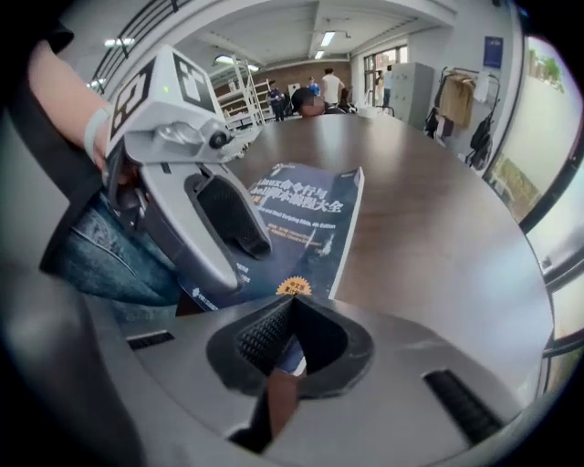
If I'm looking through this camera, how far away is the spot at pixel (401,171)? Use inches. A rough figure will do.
10 in

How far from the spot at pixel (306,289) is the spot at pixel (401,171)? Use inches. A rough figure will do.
13 in

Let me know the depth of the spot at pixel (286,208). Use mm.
188 mm

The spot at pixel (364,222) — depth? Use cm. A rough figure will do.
19 cm

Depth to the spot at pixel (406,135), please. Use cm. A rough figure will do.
40 cm

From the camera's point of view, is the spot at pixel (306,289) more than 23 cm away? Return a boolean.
false

